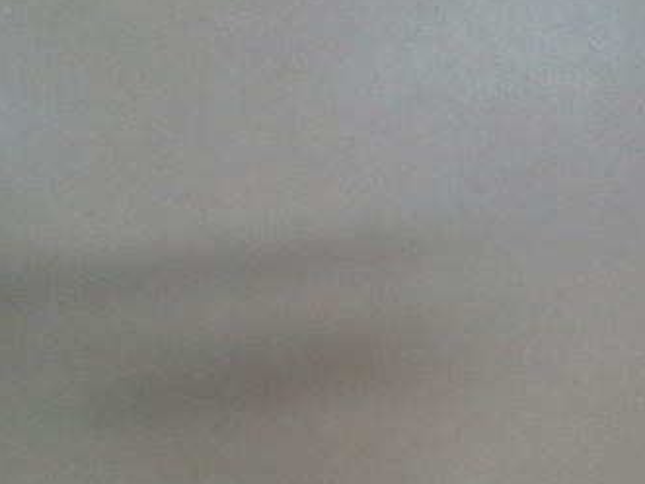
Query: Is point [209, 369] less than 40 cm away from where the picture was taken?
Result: Nope.
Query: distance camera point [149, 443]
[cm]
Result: 67.4 cm.
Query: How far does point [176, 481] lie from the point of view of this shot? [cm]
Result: 67.6 cm.
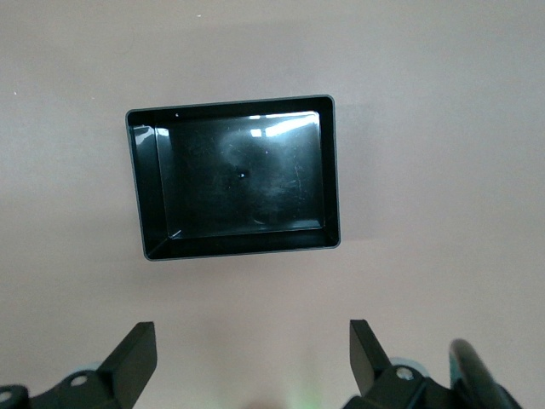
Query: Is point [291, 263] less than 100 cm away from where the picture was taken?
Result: Yep.
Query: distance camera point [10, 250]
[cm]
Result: 63.9 cm.
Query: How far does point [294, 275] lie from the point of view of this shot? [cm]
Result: 64.8 cm.
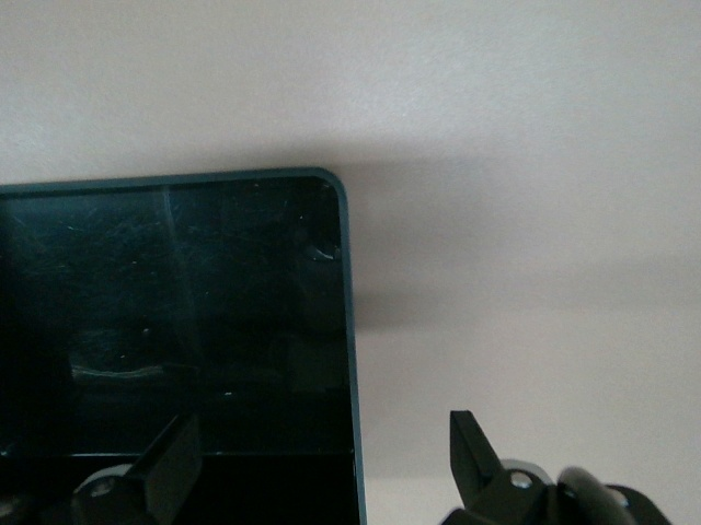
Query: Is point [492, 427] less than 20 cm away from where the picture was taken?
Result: Nope.
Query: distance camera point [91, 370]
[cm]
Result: 32.9 cm.
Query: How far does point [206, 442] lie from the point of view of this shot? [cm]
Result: 34.2 cm.
